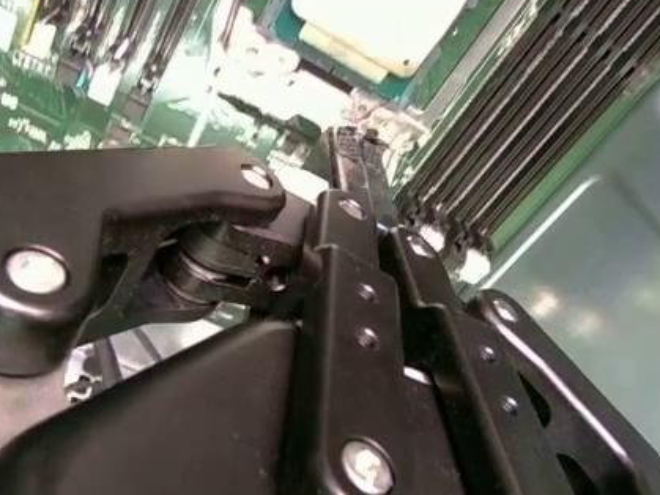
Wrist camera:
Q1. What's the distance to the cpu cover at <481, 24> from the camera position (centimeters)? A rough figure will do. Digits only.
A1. 19

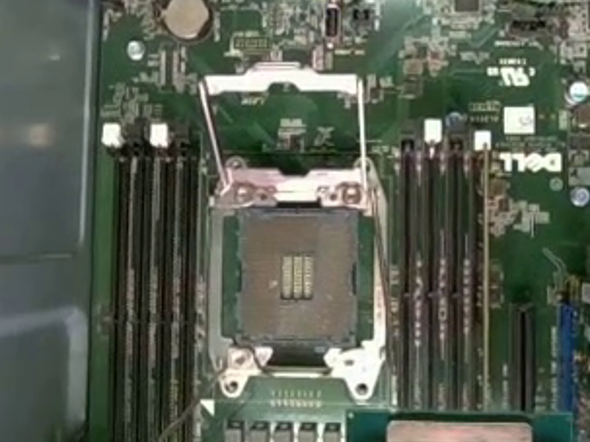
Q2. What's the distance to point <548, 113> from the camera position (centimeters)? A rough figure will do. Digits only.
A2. 32

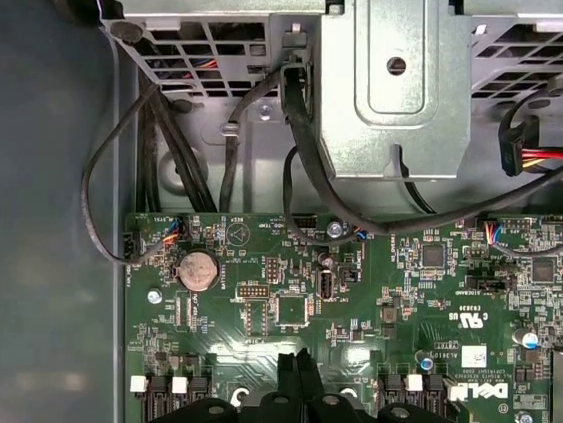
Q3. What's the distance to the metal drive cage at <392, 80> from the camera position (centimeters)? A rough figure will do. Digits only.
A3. 13

